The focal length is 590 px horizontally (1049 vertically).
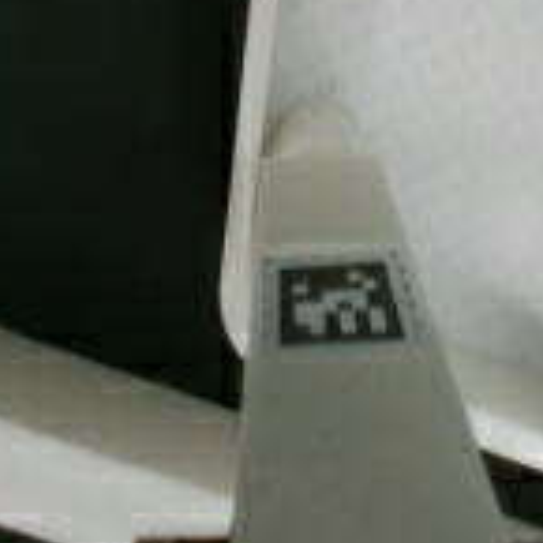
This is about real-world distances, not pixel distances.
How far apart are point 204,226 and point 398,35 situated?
70 mm

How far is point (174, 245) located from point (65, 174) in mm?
35

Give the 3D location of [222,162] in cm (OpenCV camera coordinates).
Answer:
(-1.5, -1.9, 18.8)

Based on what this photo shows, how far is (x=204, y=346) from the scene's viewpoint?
7.93 inches

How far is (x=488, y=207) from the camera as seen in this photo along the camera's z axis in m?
0.186

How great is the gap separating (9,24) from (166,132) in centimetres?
4.8

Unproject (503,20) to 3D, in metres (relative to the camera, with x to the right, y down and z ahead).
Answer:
(0.070, -0.043, 0.174)

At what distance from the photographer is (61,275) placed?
19.8cm

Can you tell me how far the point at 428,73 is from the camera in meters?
0.178

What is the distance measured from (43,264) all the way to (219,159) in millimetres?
61

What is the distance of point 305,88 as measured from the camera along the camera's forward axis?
0.589 ft

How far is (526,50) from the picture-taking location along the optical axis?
175 millimetres

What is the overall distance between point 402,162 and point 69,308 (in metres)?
0.112

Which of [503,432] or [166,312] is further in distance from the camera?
[166,312]

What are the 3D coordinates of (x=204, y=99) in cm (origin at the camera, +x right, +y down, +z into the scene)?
(-2.1, -3.0, 18.4)

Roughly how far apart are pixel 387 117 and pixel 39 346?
118 mm

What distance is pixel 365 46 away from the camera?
17.7 cm

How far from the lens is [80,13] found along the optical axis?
18.0 cm

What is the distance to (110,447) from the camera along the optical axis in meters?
0.180
